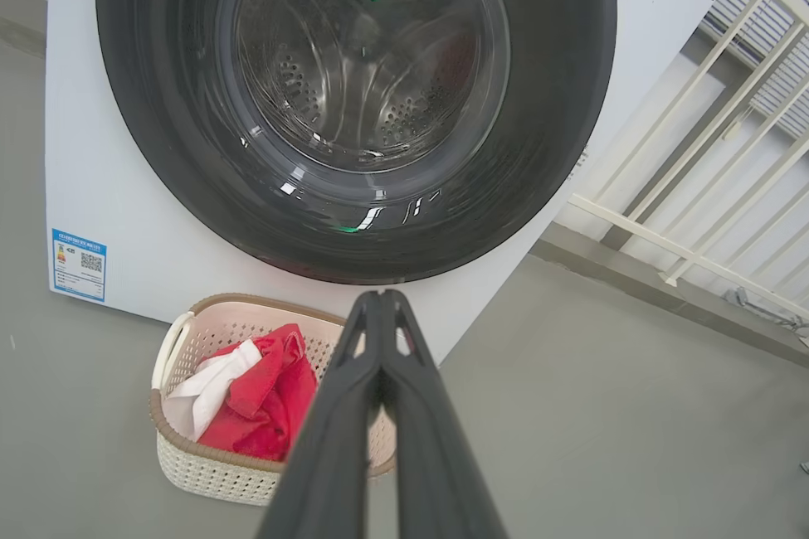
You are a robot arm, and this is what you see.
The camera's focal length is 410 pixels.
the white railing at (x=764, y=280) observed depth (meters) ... 1.722
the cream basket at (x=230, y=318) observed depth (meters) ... 0.534
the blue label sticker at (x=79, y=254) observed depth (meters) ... 0.514
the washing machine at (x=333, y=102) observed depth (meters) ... 0.460
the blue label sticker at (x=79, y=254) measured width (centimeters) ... 7.2
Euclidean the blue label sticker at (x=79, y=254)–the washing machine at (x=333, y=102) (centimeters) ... 38.7
